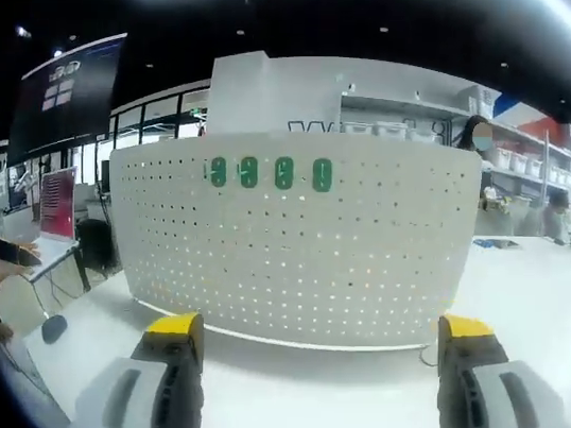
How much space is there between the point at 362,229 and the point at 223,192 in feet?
0.692

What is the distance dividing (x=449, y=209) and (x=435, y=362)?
28.6cm

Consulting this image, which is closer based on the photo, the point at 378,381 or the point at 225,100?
the point at 378,381

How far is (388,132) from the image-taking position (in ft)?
6.083

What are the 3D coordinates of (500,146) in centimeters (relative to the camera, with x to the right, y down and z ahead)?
(267.0, -88.7, 176.0)

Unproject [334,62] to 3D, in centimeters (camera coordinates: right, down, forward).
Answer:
(56.8, -197.6, 238.6)

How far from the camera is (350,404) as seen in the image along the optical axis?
0.236 m

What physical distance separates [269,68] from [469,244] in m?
3.070

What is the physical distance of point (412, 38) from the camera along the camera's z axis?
1.663m

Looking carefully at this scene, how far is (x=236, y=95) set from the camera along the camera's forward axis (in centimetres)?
259.0

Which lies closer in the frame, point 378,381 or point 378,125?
point 378,381

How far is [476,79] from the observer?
1853 millimetres

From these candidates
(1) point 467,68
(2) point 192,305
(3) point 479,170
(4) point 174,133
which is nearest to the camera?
(3) point 479,170

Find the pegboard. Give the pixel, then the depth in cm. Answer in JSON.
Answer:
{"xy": [305, 255], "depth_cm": 32.6}

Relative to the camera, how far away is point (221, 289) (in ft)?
1.239

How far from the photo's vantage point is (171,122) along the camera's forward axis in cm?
367.6

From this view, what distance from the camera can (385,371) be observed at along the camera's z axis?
0.290 m

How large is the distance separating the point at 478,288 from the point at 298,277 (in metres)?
0.595
